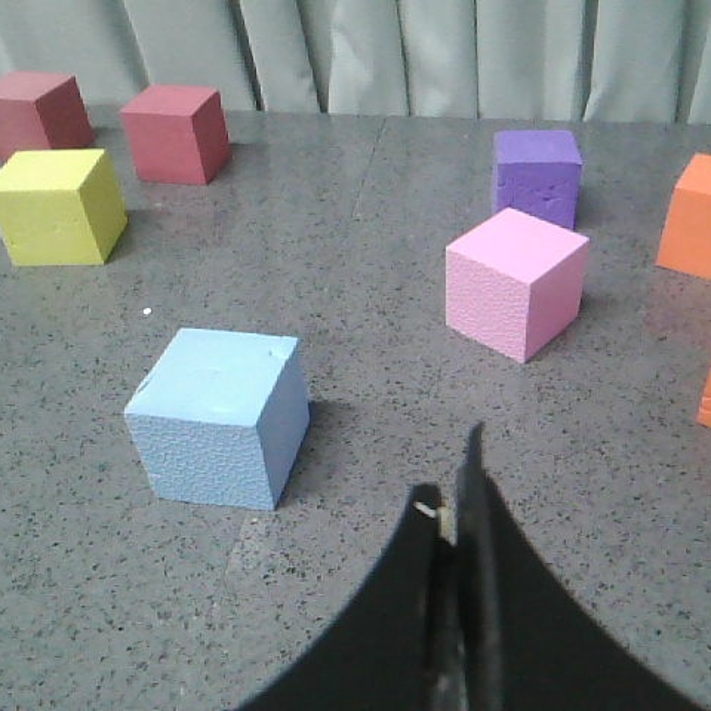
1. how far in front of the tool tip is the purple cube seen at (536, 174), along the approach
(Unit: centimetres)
Around 42.9cm forward.
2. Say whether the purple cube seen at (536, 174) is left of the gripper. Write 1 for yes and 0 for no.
0
